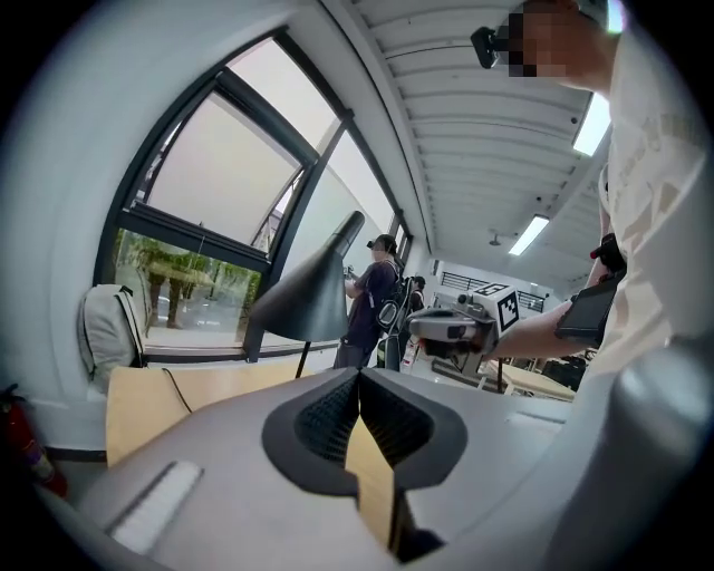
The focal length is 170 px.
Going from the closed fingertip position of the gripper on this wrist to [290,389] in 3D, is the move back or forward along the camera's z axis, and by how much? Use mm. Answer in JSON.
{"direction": "back", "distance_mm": 38}

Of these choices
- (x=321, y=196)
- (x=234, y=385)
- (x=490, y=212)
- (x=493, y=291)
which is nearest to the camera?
(x=493, y=291)

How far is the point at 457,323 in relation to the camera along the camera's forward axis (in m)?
0.210

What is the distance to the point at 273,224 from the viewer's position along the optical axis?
106.5 centimetres

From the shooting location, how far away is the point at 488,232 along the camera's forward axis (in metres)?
2.618

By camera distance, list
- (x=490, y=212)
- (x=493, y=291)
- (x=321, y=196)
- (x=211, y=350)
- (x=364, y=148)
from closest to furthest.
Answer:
(x=493, y=291)
(x=211, y=350)
(x=321, y=196)
(x=364, y=148)
(x=490, y=212)

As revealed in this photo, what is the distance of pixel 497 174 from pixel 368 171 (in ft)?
5.205

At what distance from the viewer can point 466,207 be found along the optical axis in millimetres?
2298

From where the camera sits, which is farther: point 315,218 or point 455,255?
point 455,255

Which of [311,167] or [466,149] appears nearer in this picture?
[311,167]

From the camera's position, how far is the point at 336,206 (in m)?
1.468

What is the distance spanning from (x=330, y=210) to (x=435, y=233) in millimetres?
2991

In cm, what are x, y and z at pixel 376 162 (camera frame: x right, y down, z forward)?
(25.2, -147.5, 172.4)

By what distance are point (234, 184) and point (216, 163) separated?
0.579ft

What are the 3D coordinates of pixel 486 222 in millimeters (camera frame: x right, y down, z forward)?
(2287, -1110, 2382)

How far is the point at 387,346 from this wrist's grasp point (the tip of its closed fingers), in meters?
1.067

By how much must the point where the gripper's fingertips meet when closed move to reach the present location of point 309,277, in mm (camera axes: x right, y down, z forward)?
(-72, -66, 121)

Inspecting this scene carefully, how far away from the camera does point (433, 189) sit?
2220mm

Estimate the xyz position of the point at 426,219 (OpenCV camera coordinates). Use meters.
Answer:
(1.311, -1.234, 2.831)

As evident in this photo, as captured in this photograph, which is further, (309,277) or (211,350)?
(211,350)

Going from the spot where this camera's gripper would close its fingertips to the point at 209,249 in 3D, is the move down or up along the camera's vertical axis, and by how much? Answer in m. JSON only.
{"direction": "up", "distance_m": 0.241}

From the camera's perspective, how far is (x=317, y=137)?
1.076 m

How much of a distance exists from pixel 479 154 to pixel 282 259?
227.7 centimetres

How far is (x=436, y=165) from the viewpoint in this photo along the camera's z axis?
1.767 m

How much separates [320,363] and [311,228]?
1.316 metres

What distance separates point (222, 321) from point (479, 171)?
2.984m

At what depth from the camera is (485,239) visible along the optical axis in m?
2.858
